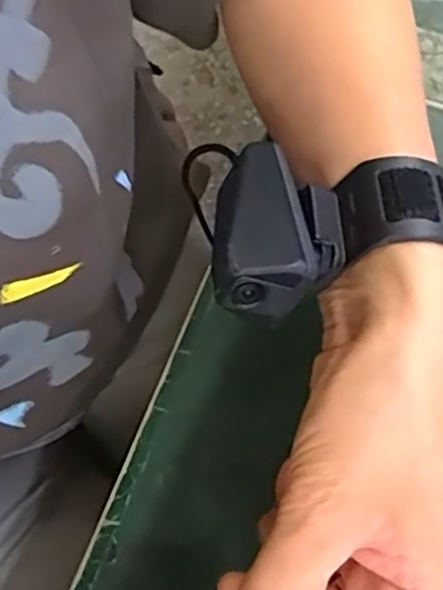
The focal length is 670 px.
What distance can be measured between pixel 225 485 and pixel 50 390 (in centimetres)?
13.4

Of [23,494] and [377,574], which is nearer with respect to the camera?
[377,574]

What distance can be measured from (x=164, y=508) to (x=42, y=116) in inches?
6.51

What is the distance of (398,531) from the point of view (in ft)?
0.629

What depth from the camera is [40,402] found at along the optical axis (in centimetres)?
37.7

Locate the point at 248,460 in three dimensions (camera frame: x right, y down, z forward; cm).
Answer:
(1.2, 7.3, 28.7)

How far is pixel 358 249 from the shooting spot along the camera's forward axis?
9.02 inches

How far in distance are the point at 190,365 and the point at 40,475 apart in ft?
0.661

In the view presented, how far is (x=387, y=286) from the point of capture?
0.701 ft

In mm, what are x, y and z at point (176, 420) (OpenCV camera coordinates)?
(-20, 56, 296)

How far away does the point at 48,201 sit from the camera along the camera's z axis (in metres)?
0.271

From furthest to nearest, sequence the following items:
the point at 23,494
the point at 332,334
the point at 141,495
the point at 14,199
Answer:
the point at 23,494 → the point at 141,495 → the point at 14,199 → the point at 332,334

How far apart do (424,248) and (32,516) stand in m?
0.328

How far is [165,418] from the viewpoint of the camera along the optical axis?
29.7 centimetres

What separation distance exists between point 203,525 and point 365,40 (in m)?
0.210

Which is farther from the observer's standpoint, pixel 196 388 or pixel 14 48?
pixel 196 388

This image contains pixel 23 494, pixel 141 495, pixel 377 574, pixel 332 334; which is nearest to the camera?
pixel 377 574

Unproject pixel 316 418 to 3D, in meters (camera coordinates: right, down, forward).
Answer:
(0.029, 0.038, 0.200)

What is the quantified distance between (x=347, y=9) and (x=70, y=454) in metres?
0.336

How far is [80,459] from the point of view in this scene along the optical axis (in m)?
0.467

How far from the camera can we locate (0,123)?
23.8 centimetres

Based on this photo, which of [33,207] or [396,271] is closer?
[396,271]

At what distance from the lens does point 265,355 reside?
30.0 cm
